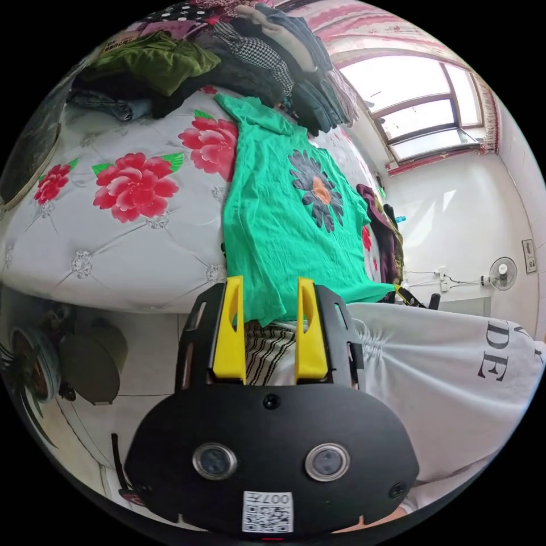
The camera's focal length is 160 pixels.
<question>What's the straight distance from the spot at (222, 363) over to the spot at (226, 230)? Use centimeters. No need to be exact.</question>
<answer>~22 cm</answer>
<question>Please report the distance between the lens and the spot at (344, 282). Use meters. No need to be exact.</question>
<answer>~0.50 m</answer>
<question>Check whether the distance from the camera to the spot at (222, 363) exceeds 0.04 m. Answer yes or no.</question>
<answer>yes</answer>
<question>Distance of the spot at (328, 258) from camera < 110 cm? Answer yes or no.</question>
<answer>yes</answer>
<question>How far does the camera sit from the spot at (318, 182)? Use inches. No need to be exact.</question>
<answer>~20 in</answer>
